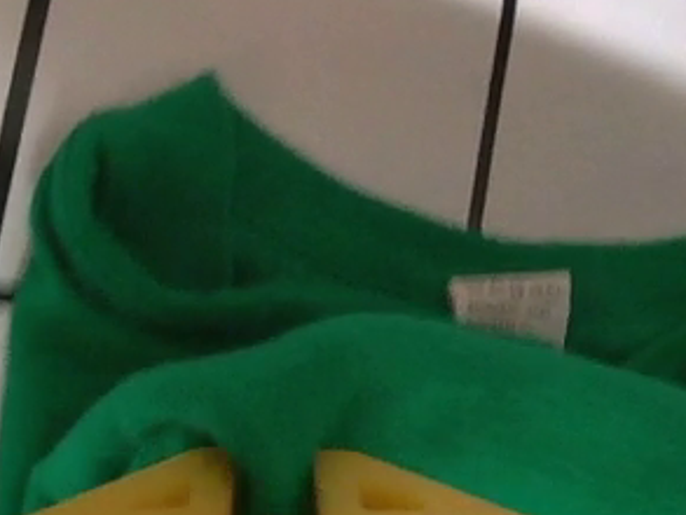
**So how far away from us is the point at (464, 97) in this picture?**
20.2 cm

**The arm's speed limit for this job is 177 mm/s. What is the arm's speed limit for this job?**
177 mm/s

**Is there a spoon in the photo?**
No, there is no spoon in view.

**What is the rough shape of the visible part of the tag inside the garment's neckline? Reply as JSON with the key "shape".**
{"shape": "rectangle"}

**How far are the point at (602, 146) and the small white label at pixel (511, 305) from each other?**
4.7 cm

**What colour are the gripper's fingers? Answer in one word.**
Yellow

